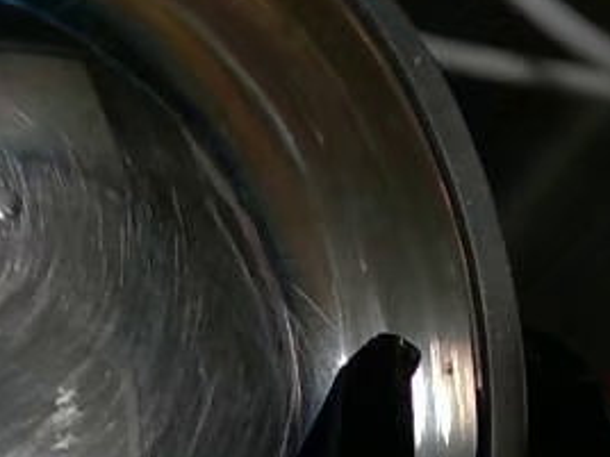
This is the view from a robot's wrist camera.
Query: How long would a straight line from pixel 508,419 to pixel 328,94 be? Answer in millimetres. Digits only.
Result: 52
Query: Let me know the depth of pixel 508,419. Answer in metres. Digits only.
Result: 0.083
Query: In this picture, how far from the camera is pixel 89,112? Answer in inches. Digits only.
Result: 5.6
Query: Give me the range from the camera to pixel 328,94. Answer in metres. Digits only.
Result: 0.118
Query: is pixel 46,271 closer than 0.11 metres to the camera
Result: no
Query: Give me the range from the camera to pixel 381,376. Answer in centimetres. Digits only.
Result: 8.9
